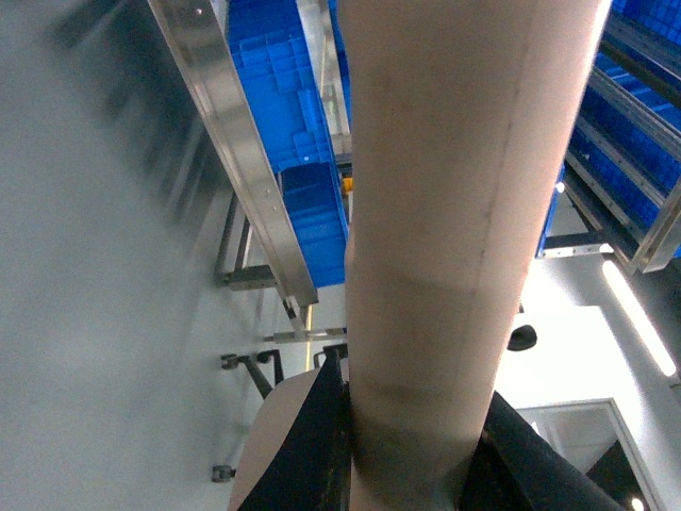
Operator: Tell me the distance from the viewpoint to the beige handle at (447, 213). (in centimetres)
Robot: Around 5.7 cm
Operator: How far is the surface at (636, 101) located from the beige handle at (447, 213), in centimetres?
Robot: Around 148.4 cm
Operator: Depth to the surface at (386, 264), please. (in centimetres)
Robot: Around 6.1 cm
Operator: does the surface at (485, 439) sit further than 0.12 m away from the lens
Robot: Nope
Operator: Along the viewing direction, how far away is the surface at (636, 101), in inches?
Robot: Around 47.9 in
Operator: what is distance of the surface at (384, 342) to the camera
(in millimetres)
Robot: Around 64 mm
